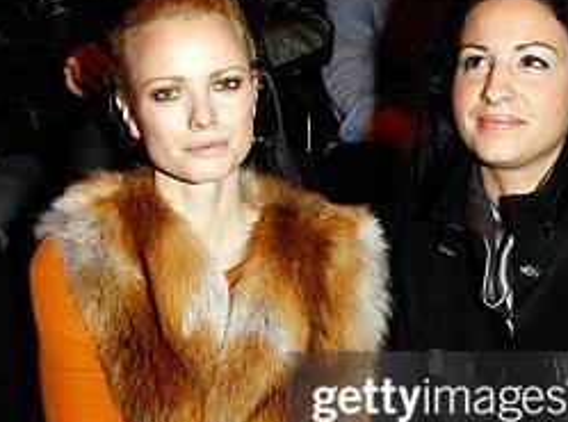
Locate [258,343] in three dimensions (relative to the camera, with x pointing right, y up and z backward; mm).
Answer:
(-45, -234, -2184)

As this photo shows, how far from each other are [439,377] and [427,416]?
75 mm

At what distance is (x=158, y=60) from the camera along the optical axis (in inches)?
88.6

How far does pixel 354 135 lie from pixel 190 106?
1.70 metres

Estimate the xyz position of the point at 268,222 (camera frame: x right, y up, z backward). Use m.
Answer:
(-0.03, -0.02, -2.33)

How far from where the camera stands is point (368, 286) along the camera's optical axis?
226 cm

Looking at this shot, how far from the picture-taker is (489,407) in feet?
7.50

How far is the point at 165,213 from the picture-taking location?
7.45 ft

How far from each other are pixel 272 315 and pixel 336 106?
190 cm

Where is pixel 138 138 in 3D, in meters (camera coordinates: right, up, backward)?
(-0.28, 0.14, -2.37)

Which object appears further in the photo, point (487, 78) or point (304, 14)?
point (304, 14)

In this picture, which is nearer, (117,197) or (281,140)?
(117,197)

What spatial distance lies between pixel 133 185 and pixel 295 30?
1445 mm

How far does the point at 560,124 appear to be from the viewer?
2336 mm

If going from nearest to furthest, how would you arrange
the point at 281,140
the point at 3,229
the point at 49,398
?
the point at 49,398 → the point at 281,140 → the point at 3,229

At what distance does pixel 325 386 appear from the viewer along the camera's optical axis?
7.29ft

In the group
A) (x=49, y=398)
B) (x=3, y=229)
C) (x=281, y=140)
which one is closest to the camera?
(x=49, y=398)

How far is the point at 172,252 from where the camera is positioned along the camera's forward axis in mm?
2224

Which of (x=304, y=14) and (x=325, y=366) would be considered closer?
(x=325, y=366)

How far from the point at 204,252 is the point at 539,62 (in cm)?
71

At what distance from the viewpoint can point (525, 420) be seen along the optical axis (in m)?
2.24

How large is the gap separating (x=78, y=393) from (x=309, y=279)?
46 cm

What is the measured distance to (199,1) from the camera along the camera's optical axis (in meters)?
2.29
